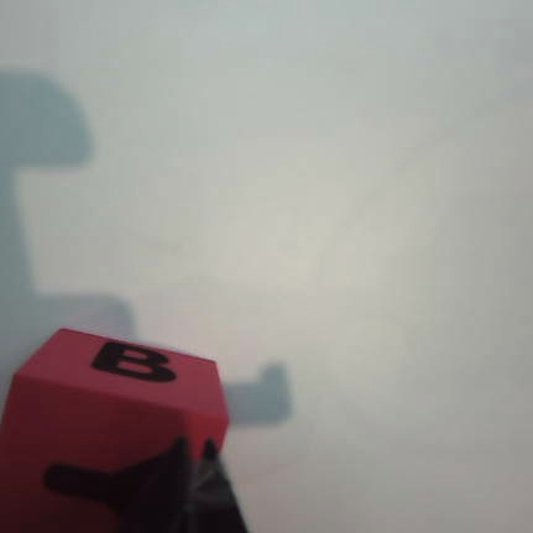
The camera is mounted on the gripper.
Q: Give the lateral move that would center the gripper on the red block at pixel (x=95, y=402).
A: 0.026m to the left
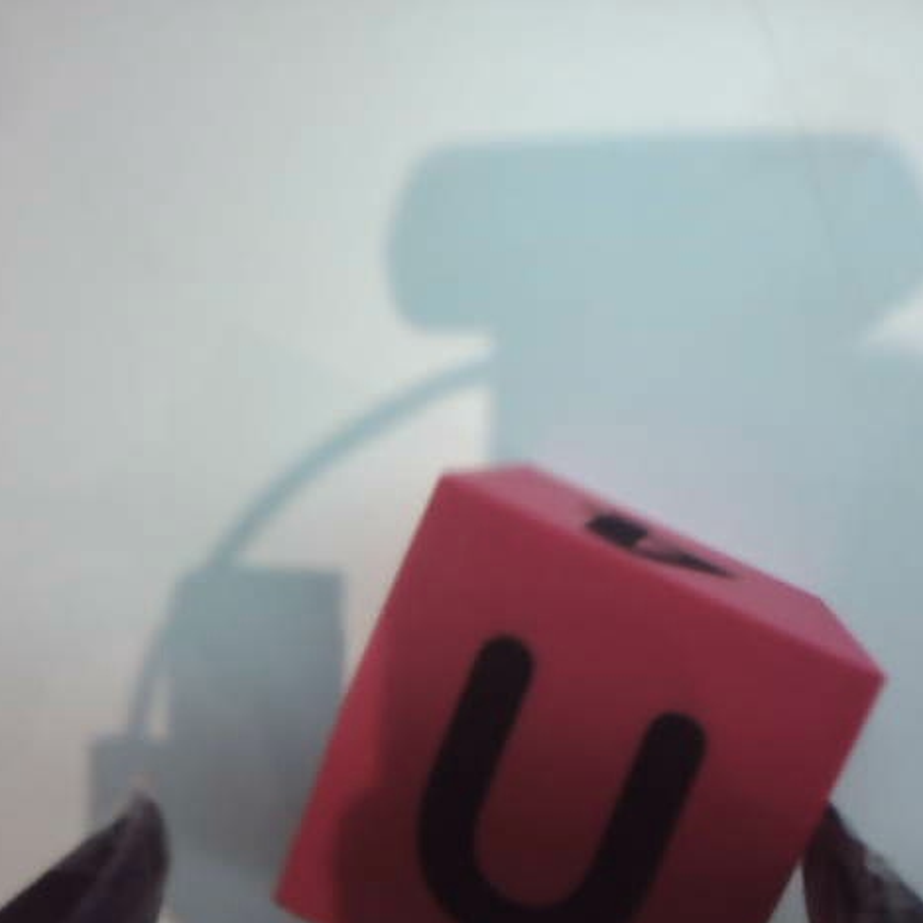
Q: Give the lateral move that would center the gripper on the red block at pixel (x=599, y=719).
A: 0.012m to the right
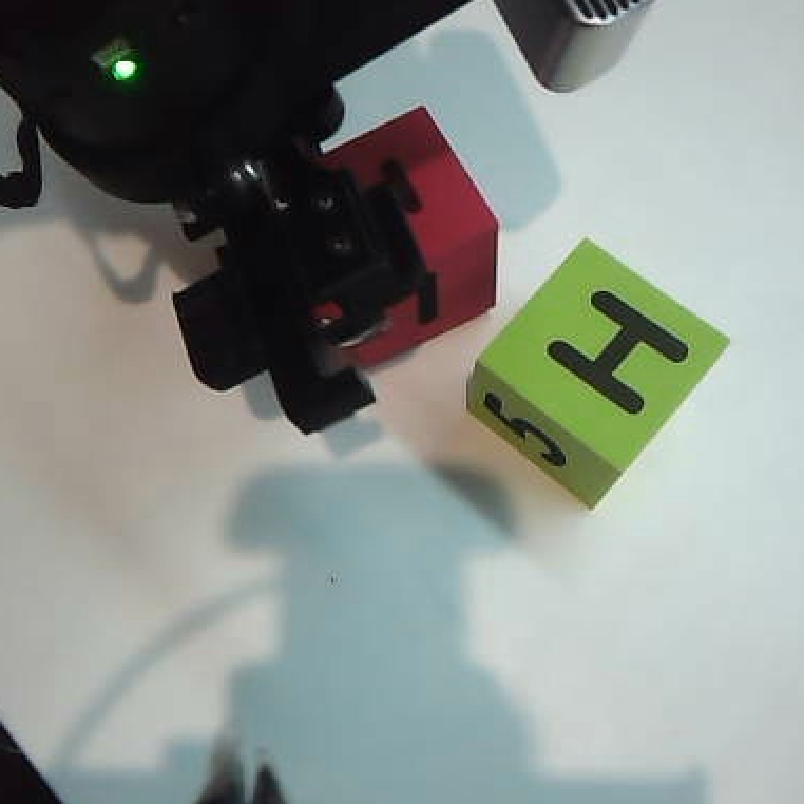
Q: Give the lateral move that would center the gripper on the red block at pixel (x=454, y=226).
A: 0.039m to the right
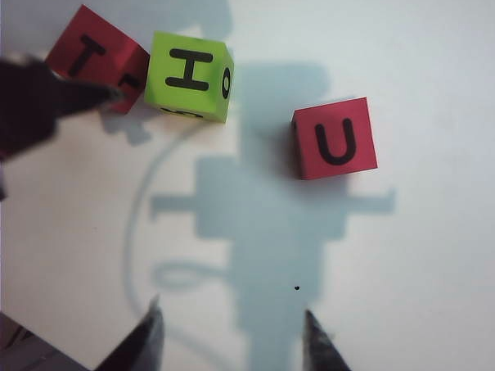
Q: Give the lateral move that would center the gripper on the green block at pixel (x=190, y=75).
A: 0.049m to the left
